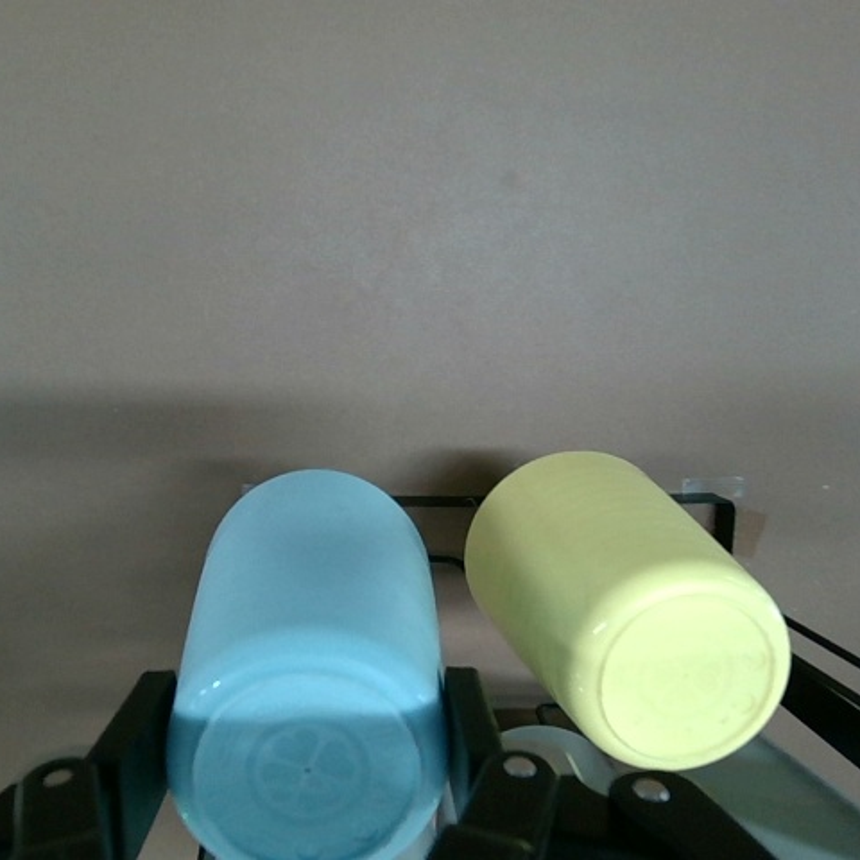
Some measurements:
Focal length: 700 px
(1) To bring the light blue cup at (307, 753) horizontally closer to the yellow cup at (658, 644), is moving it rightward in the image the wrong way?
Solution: no
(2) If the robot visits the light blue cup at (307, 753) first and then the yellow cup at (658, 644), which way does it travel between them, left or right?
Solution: right
